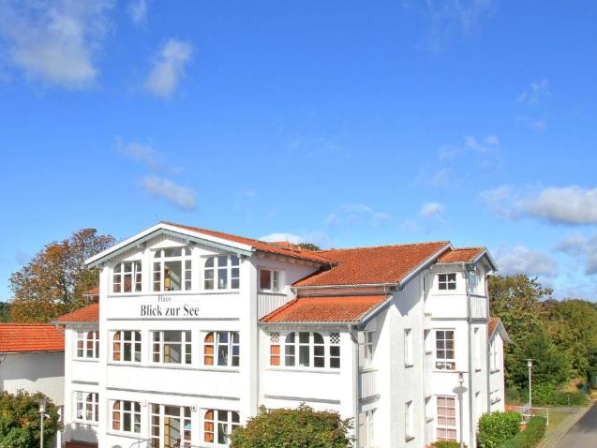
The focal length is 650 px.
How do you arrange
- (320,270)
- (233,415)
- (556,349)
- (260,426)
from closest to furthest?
(260,426) → (233,415) → (320,270) → (556,349)

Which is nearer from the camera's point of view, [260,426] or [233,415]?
[260,426]

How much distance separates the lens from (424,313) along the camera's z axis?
86.6 ft

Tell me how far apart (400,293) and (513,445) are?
7.75 metres

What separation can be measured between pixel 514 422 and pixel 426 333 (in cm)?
602

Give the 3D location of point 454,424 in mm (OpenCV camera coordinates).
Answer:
(6270, 8143, 26790)

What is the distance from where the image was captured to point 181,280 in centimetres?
2400

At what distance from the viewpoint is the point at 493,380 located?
104 feet

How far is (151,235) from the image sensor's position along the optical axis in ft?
79.6

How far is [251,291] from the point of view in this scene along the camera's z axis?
2215cm

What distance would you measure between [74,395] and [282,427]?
14.0 m

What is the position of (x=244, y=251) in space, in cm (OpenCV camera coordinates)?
(-186, 95, 2202)

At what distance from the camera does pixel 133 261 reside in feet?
82.8

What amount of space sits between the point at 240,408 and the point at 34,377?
11950 millimetres

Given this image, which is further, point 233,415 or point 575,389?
point 575,389

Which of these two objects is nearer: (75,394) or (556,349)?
(75,394)

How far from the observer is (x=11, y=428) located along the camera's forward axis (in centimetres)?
2073

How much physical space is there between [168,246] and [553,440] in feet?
74.8

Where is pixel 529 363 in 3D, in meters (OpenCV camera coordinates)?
(15.16, 9.28, 44.47)

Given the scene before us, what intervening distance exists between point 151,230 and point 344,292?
7.53 meters

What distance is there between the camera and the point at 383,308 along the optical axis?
22221 millimetres

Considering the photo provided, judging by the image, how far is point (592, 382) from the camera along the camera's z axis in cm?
5721

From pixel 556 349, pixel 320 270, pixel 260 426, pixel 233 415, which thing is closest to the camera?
pixel 260 426
